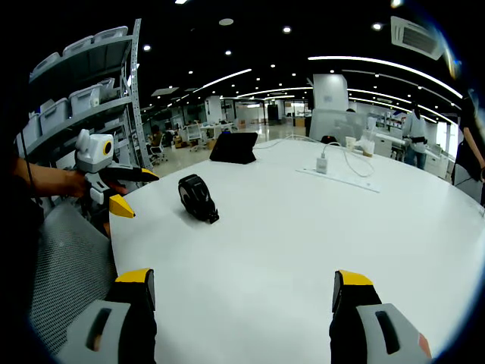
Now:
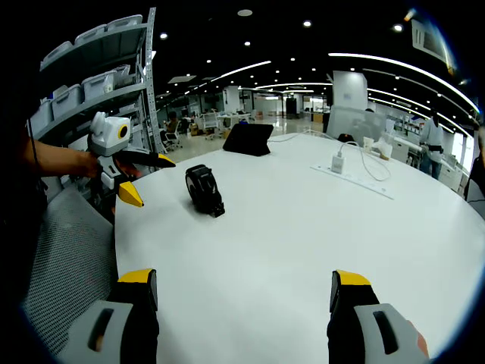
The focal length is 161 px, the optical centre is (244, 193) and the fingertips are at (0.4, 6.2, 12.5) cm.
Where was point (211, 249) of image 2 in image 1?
[209, 254]
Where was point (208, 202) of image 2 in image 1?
[202, 209]
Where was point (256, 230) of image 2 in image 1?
[250, 233]
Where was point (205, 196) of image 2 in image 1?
[199, 204]
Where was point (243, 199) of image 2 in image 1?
[235, 205]
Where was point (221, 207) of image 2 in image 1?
[215, 213]
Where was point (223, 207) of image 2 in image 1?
[217, 213]
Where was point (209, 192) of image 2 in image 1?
[203, 200]
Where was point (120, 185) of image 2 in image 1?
[110, 198]
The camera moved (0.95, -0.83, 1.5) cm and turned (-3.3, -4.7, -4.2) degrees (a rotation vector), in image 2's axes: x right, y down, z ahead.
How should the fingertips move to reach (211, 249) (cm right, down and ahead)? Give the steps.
In image 1: (209, 254)
Lens distortion: small
With the camera's turn undone = (209, 254) rotated by (3.3, 4.7, 4.2) degrees = (219, 241)
Disparity in x = 219 - 211 = 8 px, too small to triangulate
Depth ≈ 23.6 cm
Right of the camera ≈ -5.1 cm
Down from the camera ≈ 8.8 cm
From the fingertips = (right, down, depth) - fingertips = (-5.1, 8.8, 23.6) - (0.4, 6.2, 12.5) = (-5.5, 2.6, 11.1) cm
Between the fingers? no
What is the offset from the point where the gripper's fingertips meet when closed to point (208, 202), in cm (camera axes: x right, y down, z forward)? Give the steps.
In image 1: (202, 209)
Lens distortion: small
With the camera's turn undone = (202, 209) rotated by (3.3, 4.7, 4.2) degrees = (215, 197)
Disparity in x = 215 - 208 = 7 px, too small to triangulate
Depth ≈ 30.5 cm
Right of the camera ≈ -7.1 cm
Down from the camera ≈ 1.7 cm
From the fingertips = (right, down, depth) - fingertips = (-7.1, 1.7, 30.5) - (0.4, 6.2, 12.5) = (-7.5, -4.5, 18.0) cm
Between the fingers? no
